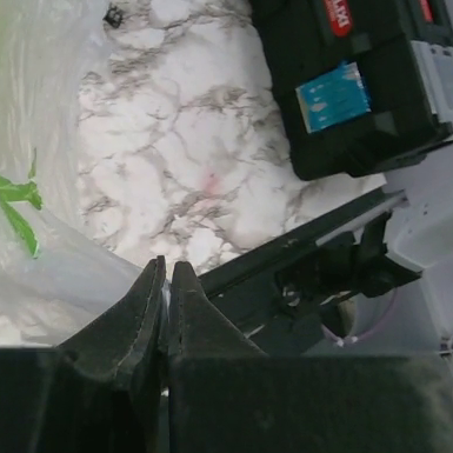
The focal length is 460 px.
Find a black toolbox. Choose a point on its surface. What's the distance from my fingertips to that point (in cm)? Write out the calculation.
Where the fingertips would meet: pixel (170, 270), depth ~ 14.9 cm
Black toolbox: pixel (373, 92), depth ~ 56.1 cm
Forward = object depth - fingertip depth = 56.1 - 14.9 = 41.2 cm
Right of the fingertips ~ 23.1 cm
Down from the fingertips ~ -16.6 cm
Total distance = sqrt(forward**2 + right**2 + down**2) = sqrt(41.2**2 + 23.1**2 + (-16.6)**2) = 50.1 cm
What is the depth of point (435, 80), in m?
0.55
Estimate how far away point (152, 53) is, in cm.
56.1
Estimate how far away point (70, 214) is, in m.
0.45
